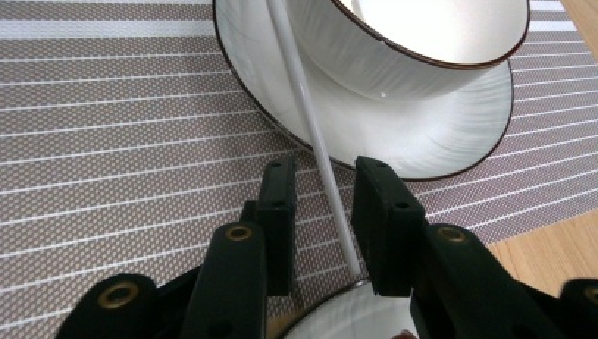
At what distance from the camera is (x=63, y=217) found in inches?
5.10

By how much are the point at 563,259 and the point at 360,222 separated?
0.626 ft

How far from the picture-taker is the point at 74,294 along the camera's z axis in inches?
4.80

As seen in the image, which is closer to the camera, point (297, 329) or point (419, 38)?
point (297, 329)

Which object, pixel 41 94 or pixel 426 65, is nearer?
pixel 426 65

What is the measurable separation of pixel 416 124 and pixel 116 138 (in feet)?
0.531

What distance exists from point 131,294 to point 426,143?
0.555 feet

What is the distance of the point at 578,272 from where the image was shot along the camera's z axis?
20.1 cm

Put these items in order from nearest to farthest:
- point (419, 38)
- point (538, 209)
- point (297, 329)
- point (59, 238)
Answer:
1. point (297, 329)
2. point (59, 238)
3. point (419, 38)
4. point (538, 209)

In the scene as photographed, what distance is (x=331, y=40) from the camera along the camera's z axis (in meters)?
0.128

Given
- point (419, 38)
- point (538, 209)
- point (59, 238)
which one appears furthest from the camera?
point (538, 209)

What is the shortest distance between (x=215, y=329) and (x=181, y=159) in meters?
0.114

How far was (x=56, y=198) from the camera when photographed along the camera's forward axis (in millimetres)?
131

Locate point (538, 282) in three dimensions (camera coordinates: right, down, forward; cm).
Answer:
(14.2, 6.7, 19.0)

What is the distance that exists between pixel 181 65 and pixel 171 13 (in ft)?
0.114

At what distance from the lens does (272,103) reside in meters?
0.156

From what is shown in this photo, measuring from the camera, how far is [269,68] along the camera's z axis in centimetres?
16.9

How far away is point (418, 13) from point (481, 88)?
0.205 ft

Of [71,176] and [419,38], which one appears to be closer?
[71,176]

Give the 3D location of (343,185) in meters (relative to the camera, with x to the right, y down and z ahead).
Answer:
(0.024, 0.009, 0.173)

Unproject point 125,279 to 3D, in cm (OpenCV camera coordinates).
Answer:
(-3.3, 2.1, 6.0)

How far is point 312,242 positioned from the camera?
157 millimetres

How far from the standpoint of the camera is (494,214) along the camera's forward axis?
197mm
